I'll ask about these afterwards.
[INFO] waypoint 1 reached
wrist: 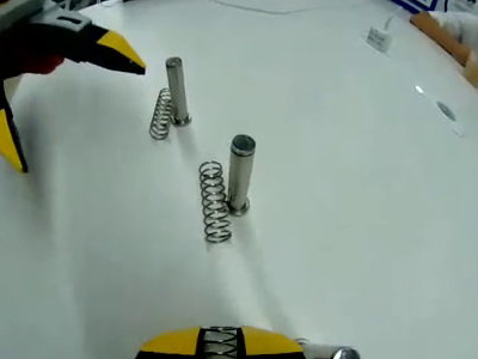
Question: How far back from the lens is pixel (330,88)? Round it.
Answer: By my estimate, pixel (330,88) is 25cm from the camera.

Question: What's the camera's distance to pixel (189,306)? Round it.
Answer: The depth of pixel (189,306) is 12cm.

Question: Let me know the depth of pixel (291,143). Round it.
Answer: The camera's distance to pixel (291,143) comes out to 20cm.

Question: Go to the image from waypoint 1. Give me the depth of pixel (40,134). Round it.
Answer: Pixel (40,134) appears at a camera distance of 19cm.

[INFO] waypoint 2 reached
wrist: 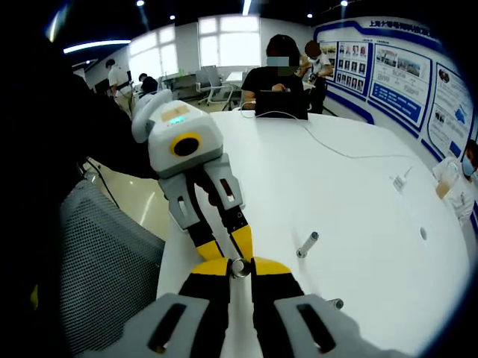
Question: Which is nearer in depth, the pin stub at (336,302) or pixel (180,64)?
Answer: Between the pin stub at (336,302) and pixel (180,64), the lens is nearest to the pin stub at (336,302).

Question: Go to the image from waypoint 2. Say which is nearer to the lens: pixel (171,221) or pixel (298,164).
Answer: When pixel (171,221) and pixel (298,164) are compared by distance to the camera, the closer is pixel (171,221).

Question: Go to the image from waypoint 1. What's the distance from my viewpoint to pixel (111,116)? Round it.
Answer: The image puts pixel (111,116) at a depth of 21cm.

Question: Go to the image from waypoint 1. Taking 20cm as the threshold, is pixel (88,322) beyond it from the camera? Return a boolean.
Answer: false

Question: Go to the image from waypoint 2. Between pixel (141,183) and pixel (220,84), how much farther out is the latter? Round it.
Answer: Subtracting the depth of pixel (141,183) from that of pixel (220,84) gives 62cm.

